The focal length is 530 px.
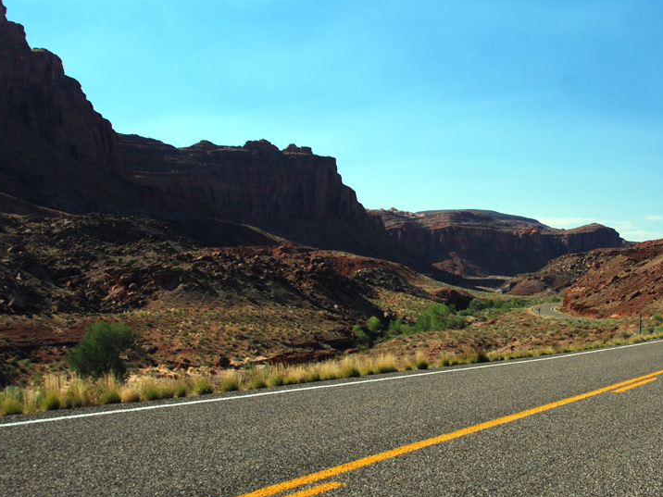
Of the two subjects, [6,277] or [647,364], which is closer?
[647,364]

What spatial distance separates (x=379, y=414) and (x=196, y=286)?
38.6 meters

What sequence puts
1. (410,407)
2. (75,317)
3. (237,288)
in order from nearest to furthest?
(410,407) → (75,317) → (237,288)

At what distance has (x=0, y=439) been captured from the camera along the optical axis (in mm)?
5778

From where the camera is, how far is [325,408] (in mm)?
7173

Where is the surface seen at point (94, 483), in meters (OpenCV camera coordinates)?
(-1.72, 1.76, 4.33)

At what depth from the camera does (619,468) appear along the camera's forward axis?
4.39 m

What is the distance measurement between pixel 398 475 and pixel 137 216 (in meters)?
83.5

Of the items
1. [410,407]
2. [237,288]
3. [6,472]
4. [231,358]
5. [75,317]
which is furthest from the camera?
[237,288]

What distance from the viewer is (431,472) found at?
4.39 m

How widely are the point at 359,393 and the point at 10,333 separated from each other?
92.5ft

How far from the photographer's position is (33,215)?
60217 mm

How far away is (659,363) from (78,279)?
144 feet

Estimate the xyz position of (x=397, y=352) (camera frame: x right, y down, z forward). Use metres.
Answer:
(3.90, 5.86, 29.94)

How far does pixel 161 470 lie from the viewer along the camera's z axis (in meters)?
4.61

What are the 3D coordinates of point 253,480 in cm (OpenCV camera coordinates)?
(-57, 179, 428)

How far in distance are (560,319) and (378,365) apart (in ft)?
123

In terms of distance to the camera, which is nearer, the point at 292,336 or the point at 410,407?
the point at 410,407

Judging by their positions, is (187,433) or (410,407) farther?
(410,407)

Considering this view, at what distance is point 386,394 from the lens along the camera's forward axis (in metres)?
8.23

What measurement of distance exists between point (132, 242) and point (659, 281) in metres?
64.4

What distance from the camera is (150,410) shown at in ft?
23.6

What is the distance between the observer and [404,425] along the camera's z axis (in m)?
6.04
